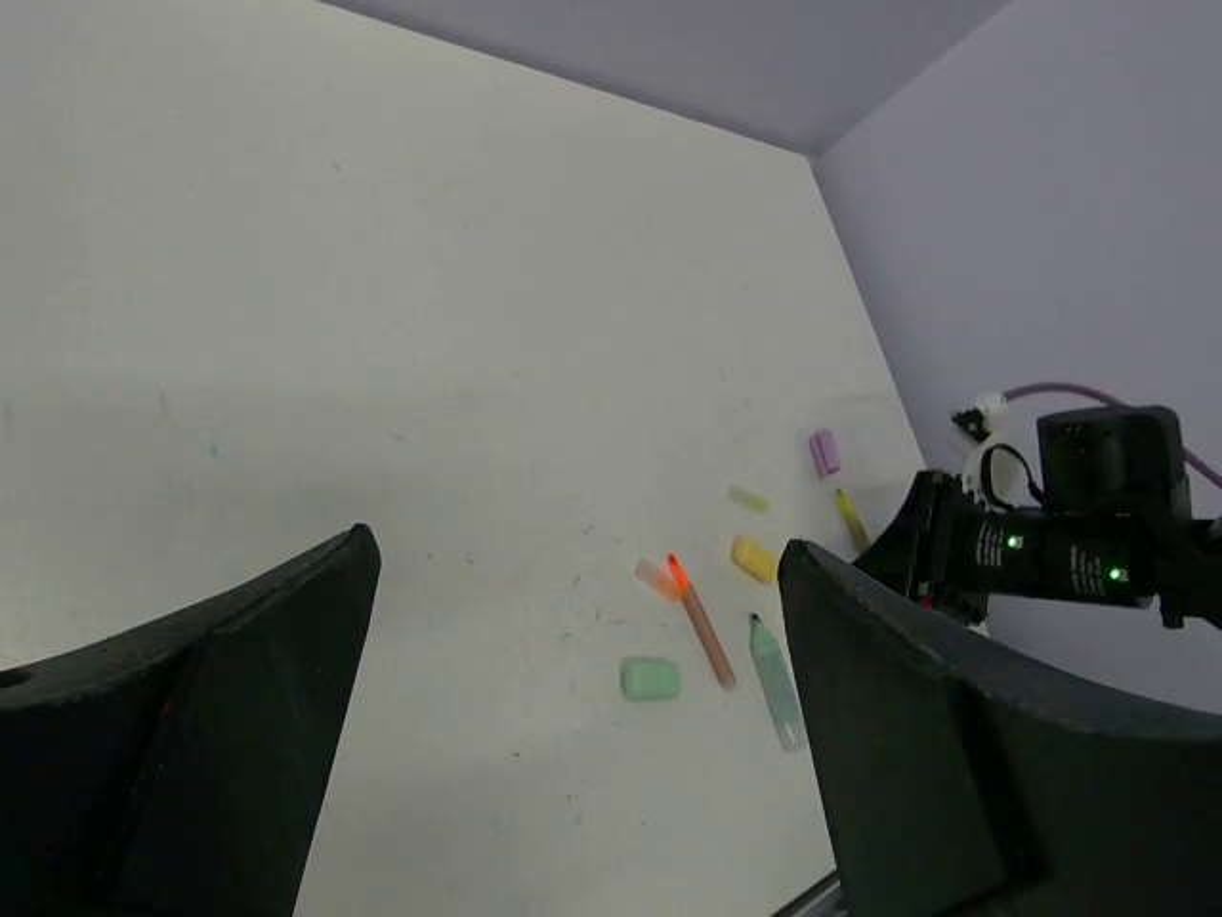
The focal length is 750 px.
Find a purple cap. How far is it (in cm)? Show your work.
Position in the image: (825, 453)
Endpoints: (818, 430), (829, 474)
Span in pixels = √((829 - 818)² + (474 - 430)²) = 45 px
Real span ≈ 4.3 cm
Distance = focal length · real span / span in pixels = 750 · 4.3 / 45 = 71.7 cm
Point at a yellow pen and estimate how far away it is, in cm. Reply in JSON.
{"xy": [854, 526], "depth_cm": 70.2}
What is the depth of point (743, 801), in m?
0.521
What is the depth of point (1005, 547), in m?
0.483
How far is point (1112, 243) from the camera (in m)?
0.714
